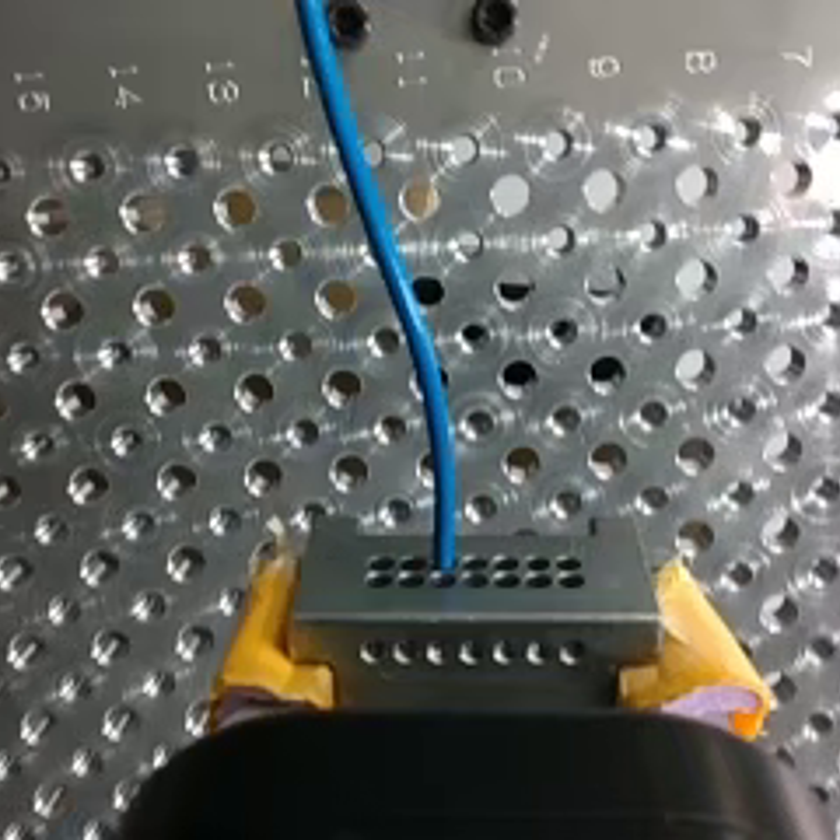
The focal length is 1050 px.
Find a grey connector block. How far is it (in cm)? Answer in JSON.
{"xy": [512, 631], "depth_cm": 12.5}
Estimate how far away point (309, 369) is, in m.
0.24
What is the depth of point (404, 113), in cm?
22.4
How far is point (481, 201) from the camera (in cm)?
22.9
